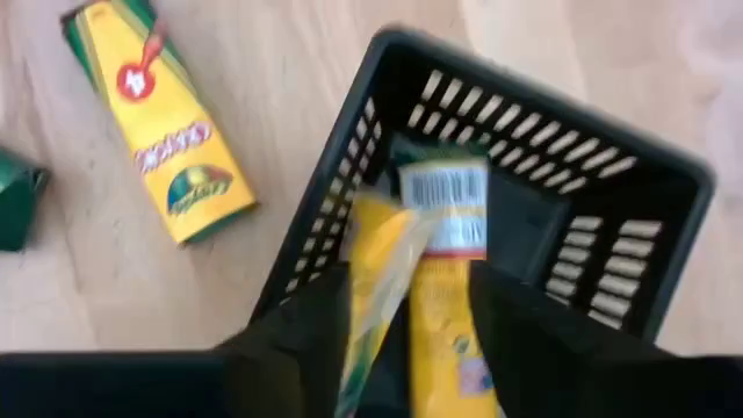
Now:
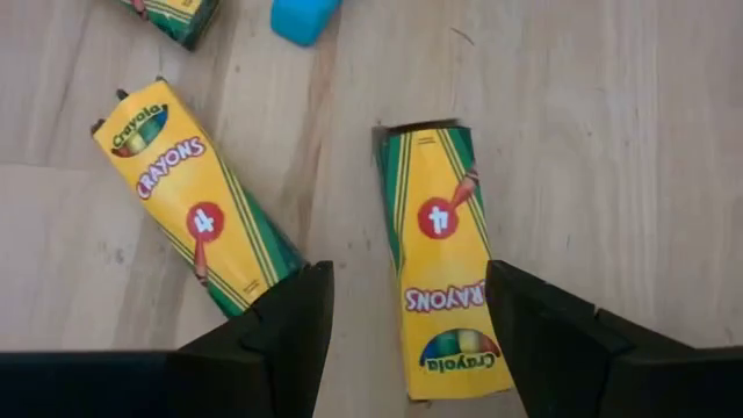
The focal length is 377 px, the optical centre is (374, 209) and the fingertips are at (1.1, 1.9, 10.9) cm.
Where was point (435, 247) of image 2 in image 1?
[142, 107]
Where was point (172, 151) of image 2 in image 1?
out of view
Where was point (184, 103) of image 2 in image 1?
out of view
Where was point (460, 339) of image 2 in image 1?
[189, 176]
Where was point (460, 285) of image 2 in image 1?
[175, 130]
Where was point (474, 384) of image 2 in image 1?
[215, 208]
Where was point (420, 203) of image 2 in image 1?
[115, 74]
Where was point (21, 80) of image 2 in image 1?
out of view
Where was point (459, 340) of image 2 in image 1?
[188, 178]
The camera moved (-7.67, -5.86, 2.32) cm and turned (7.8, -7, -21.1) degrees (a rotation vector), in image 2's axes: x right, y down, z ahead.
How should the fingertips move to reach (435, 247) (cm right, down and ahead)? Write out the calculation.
Match in image 1: (142, 107)
Lens distortion: small
Corrected for the turn = (142, 107) rotated by (-7.8, 7, 21.1) degrees = (245, 103)
Shift in x = 245 - 435 = -190 px
Pixels from centre = 245 - 374 = -129 px
Depth = (focal length * move right - pixels from centre * move ahead) / shift = (377 * (-7.67) - (-129) * 2.32) / (-190) = (-2891.59 - (-299.28)) / (-190) = -2592.31 / (-190) = 13.6 cm
Right of the camera = (x - centre x) * depth / focal length = (435 - 374) * 13.6 / 377 = 2.2 cm
Down from the camera = (y - centre y) * depth / focal length = (247 - 209) * 13.6 / 377 = 1.4 cm
From the fingertips = (right, down, depth) - fingertips = (2.2, 1.4, 13.6) - (1.1, 1.9, 10.9) = (1.1, -0.5, 2.7) cm
Between the fingers? no
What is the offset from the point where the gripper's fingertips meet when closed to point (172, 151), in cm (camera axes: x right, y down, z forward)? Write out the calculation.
Match in image 1: out of view, so can't triangulate
Estimated depth: about 14.3 cm
Right of the camera = (x - centre x) * depth / focal length = (172 - 374) * 14.3 / 377 = -7.7 cm
Down from the camera = (y - centre y) * depth / focal length = (151 - 209) * 14.3 / 377 = -2.2 cm
From the fingertips = (right, down, depth) - fingertips = (-7.7, -2.2, 14.3) - (1.1, 1.9, 10.9) = (-8.8, -4.1, 3.4) cm
Between the fingers? no
